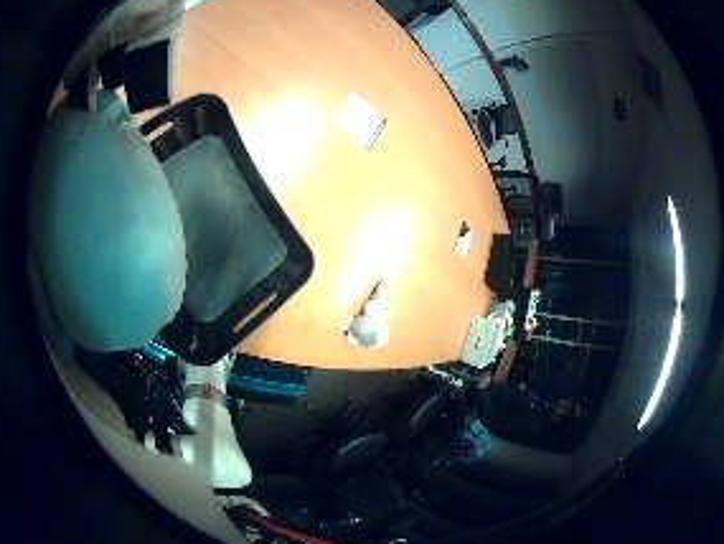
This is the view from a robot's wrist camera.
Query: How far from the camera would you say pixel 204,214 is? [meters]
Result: approximately 0.303 m
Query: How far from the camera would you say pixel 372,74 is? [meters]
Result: approximately 0.418 m
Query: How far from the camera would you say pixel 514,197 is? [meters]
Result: approximately 2.516 m
